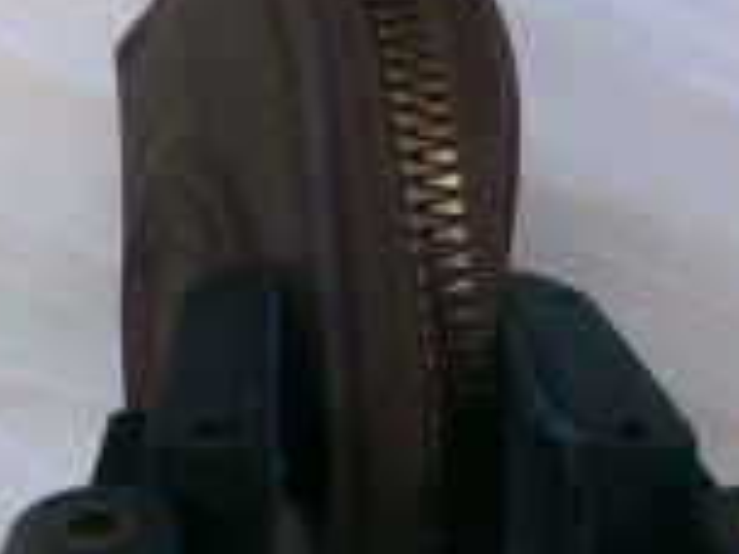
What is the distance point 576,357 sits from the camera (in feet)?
0.290

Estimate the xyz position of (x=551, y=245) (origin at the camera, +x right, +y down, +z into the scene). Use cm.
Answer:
(3.4, -0.6, 20.5)

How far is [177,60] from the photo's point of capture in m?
0.148

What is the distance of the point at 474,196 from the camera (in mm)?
97

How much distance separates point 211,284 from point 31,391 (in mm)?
127

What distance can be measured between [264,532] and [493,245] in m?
0.036

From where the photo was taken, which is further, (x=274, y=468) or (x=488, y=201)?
(x=488, y=201)

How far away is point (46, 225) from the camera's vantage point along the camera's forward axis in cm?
21.3

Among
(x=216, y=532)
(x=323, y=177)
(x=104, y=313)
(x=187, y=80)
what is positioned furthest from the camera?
(x=104, y=313)

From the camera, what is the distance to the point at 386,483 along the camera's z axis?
9.3cm

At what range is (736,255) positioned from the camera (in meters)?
0.202

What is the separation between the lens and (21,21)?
208 mm

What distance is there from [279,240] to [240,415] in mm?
33

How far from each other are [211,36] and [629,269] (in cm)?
10.4

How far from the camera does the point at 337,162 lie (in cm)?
9.6

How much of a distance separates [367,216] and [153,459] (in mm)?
32

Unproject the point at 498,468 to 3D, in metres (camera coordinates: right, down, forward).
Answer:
(0.011, 0.017, 0.095)

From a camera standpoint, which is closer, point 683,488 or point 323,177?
point 683,488

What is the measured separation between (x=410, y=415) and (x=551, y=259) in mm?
117

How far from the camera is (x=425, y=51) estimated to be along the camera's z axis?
10.1 centimetres

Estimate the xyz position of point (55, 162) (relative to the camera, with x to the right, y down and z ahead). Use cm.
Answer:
(-6.4, -2.3, 21.1)

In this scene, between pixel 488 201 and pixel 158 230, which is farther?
pixel 158 230

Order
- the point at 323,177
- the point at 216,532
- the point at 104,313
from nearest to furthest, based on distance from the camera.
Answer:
the point at 216,532
the point at 323,177
the point at 104,313
